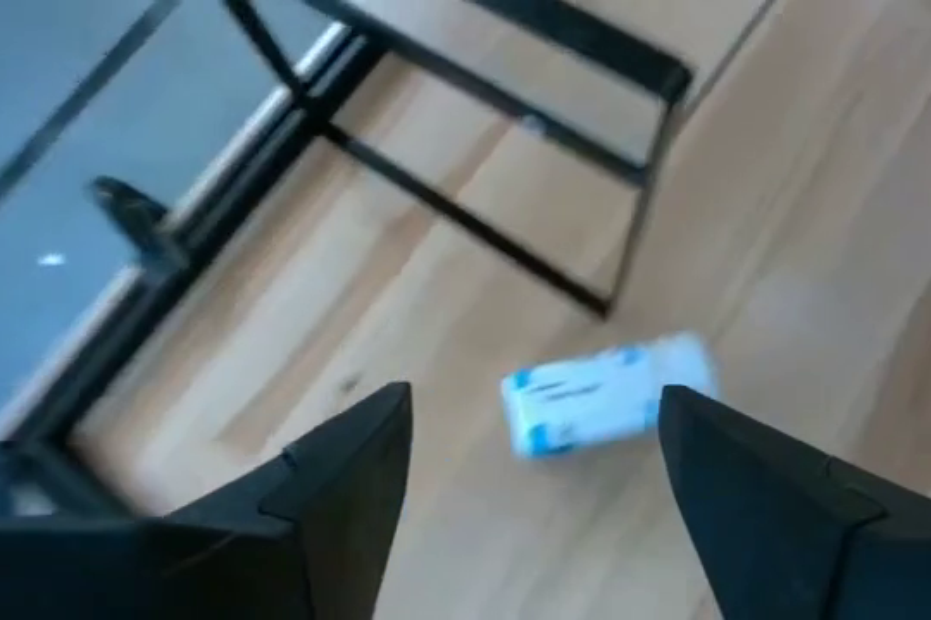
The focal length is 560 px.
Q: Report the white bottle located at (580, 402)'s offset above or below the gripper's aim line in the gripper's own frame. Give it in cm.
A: It's 5.4 cm down in the gripper's frame.
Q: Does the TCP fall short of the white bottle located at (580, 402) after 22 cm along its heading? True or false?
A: False
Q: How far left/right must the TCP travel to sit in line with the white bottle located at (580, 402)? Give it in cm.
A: Roughly 2.3 cm to the right.
